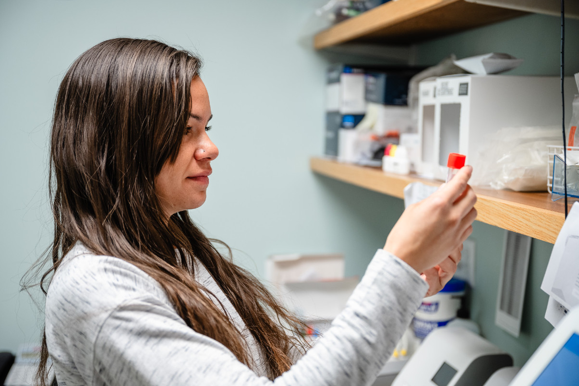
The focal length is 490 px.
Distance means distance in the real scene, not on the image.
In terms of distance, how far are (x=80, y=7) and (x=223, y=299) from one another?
48.6 inches

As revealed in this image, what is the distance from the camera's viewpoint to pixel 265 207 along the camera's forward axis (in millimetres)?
1842

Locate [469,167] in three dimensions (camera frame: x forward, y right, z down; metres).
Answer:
(0.64, 0.24, -0.03)

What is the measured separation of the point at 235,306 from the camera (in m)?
0.88

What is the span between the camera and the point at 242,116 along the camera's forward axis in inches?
69.8

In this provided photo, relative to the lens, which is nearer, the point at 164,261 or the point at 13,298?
the point at 164,261

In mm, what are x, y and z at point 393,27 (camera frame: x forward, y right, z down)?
(1455, 311, -492)

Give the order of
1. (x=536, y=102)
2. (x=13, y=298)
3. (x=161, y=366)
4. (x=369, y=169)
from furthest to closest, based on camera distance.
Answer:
1. (x=13, y=298)
2. (x=369, y=169)
3. (x=536, y=102)
4. (x=161, y=366)

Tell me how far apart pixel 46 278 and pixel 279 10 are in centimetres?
119

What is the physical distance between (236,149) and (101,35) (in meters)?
0.59

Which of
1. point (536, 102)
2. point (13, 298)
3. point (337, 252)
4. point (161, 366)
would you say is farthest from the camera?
point (337, 252)

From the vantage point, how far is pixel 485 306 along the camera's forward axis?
1.48 metres

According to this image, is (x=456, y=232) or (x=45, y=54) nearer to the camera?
(x=456, y=232)

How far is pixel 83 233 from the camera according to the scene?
70cm

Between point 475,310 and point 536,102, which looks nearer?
point 536,102

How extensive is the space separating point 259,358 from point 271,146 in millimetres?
1098

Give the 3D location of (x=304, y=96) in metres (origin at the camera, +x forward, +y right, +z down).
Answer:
(1.83, 0.06, -0.36)

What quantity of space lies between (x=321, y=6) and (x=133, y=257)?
4.32ft

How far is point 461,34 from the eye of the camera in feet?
5.04

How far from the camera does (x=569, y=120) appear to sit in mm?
996

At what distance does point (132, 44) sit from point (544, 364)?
2.34 ft

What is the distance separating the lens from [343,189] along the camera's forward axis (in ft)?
6.24

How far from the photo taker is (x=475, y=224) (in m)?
1.47
